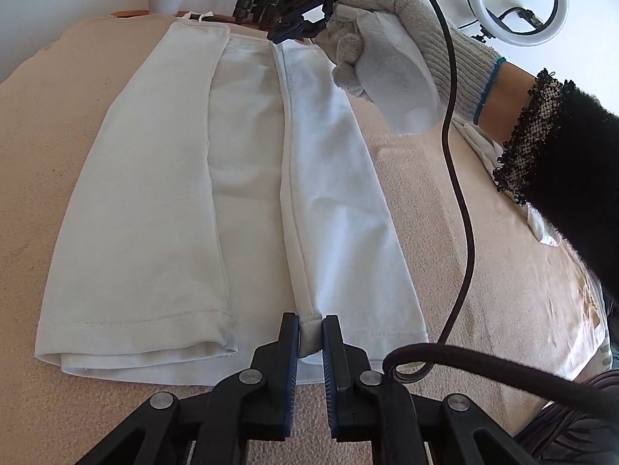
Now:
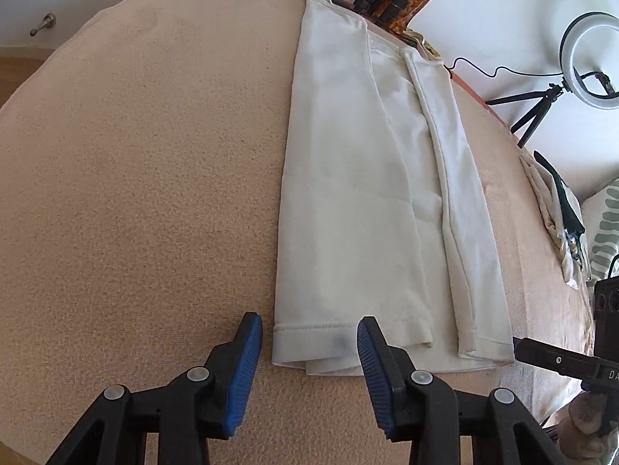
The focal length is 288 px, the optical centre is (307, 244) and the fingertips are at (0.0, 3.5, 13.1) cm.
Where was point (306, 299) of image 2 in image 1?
[57, 299]
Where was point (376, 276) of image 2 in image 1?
[146, 267]
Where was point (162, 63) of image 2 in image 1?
[14, 123]
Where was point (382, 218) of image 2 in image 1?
[167, 204]
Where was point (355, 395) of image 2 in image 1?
[125, 404]
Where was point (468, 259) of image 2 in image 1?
[314, 230]
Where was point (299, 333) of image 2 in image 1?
[48, 329]
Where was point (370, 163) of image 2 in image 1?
[166, 153]
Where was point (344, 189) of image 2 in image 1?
[126, 186]
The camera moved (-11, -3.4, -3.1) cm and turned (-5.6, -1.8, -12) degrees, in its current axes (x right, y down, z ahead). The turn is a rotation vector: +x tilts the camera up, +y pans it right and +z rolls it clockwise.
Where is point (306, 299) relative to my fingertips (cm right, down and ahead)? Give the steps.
In image 1: (57, 299)
Lens distortion: too large to triangulate
Depth by eye ~ 13.1 cm
Right of the camera = (x - centre x) * depth / focal length = (306 - 307) * 13.1 / 288 = 0.0 cm
Down from the camera = (y - centre y) * depth / focal length = (299 - 244) * 13.1 / 288 = 2.5 cm
Offset = (right, down, depth) - fingertips = (0.0, 2.5, 13.1) - (0.0, 3.5, 13.1) = (0.0, -1.0, 0.0) cm
Would closing now pinch that exact spot? yes
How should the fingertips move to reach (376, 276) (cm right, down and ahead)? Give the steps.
In image 1: (146, 267)
Lens distortion: too large to triangulate
Depth by eye ~ 15.5 cm
Right of the camera = (x - centre x) * depth / focal length = (376 - 307) * 15.5 / 288 = 3.7 cm
Down from the camera = (y - centre y) * depth / focal length = (276 - 244) * 15.5 / 288 = 1.7 cm
Offset = (right, down, depth) - fingertips = (3.7, 1.7, 15.5) - (0.0, 3.5, 13.1) = (3.7, -1.8, 2.4) cm
Would closing now pinch that exact spot? no
